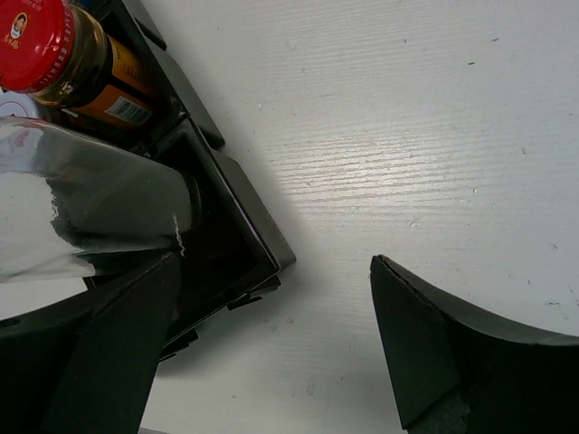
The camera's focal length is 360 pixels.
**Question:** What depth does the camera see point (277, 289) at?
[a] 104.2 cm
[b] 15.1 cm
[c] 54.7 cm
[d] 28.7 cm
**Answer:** [d] 28.7 cm

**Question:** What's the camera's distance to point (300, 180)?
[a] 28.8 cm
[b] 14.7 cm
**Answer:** [a] 28.8 cm

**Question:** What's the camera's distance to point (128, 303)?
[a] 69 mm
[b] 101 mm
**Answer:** [b] 101 mm

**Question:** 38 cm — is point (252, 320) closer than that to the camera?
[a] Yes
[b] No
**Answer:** [a] Yes

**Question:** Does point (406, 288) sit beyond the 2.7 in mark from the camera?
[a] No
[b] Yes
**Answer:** [b] Yes

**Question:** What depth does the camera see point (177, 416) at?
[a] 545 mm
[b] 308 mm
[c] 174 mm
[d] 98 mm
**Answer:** [b] 308 mm

